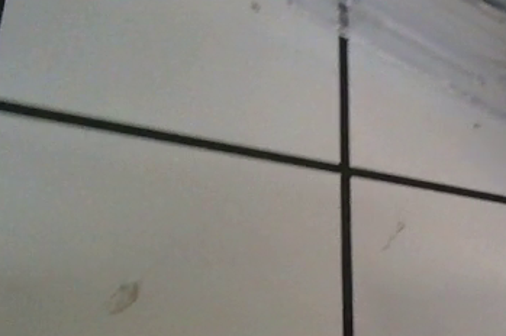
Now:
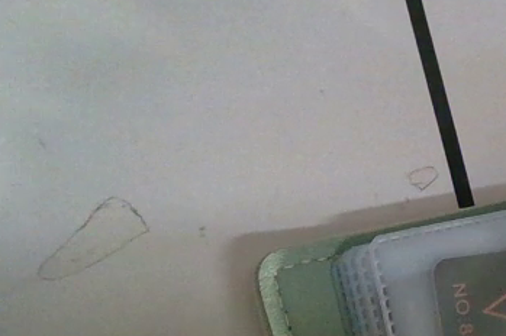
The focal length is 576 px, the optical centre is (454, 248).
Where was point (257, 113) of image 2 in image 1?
out of view
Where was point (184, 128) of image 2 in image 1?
[479, 334]
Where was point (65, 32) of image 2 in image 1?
[445, 287]
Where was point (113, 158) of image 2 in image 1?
out of view
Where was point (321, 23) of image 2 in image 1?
out of view
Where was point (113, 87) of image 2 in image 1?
[457, 312]
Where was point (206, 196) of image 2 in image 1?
out of view
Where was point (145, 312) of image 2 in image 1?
out of view
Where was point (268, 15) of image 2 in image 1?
out of view
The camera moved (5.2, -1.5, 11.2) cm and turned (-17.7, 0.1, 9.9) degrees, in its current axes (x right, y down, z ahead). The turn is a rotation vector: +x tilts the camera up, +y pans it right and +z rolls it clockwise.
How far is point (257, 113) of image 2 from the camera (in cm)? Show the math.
In image 1: out of view, so can't triangulate
Depth ≈ 9.9 cm
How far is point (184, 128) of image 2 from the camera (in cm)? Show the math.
In image 1: (479, 334)
Lens distortion: small
With the camera's turn undone = (479, 334) rotated by (17.7, -0.1, -9.9) degrees = (477, 150)
Shift in x = 477 - 184 = 293 px
Pixels from centre = 477 - 454 = 23 px
Depth = (focal length * move right - pixels from centre * move ahead) / shift = (576 * 5.2 - 23 * 11.2) / 293 = (2995.2 - 257.6) / 293 = 2737.6 / 293 = 9.3 cm
